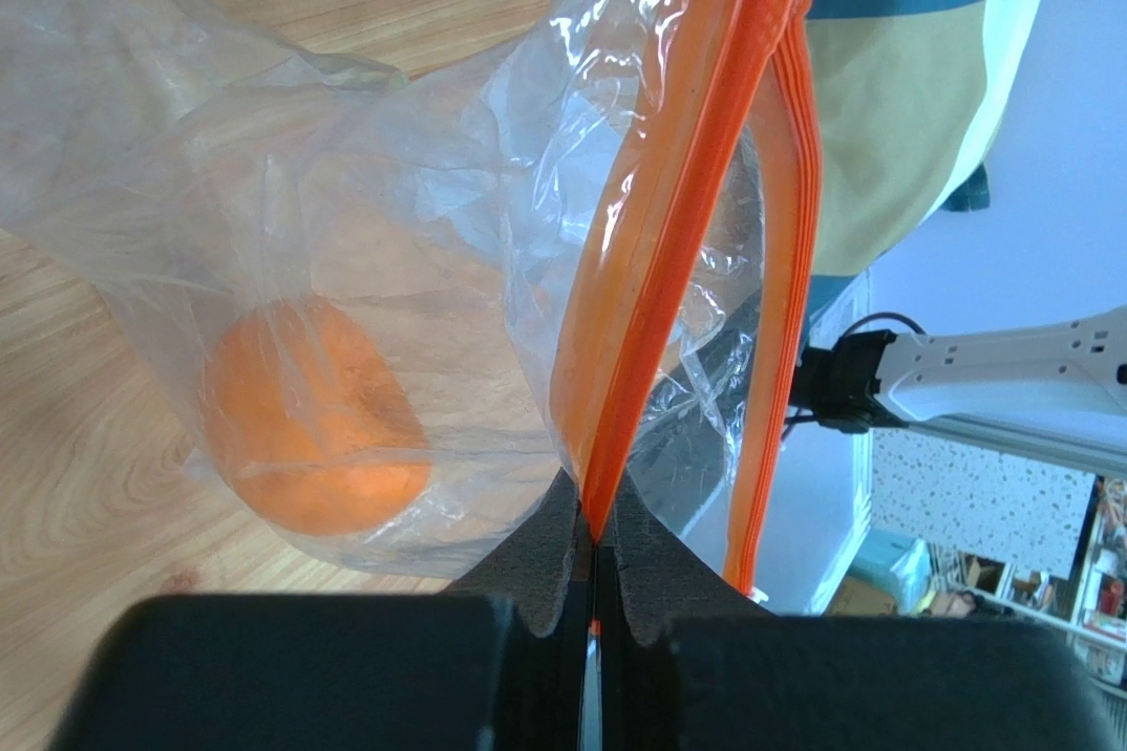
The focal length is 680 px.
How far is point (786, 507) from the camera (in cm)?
84.8
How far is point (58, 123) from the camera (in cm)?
22.7
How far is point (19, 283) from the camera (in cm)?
22.9
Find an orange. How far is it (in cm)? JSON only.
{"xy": [312, 428], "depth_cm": 29.9}
